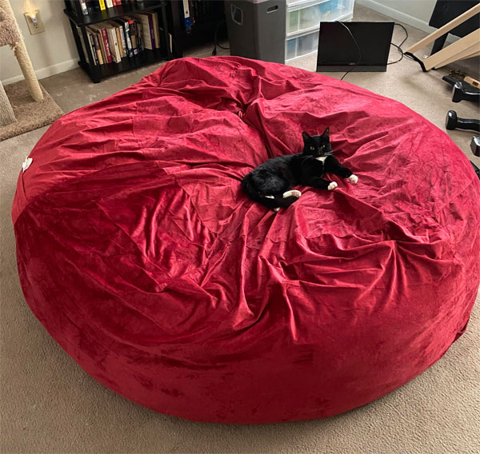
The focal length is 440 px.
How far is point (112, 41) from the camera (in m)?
2.725
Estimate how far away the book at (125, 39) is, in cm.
276.2
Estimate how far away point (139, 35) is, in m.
2.867
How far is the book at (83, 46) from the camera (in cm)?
271.6
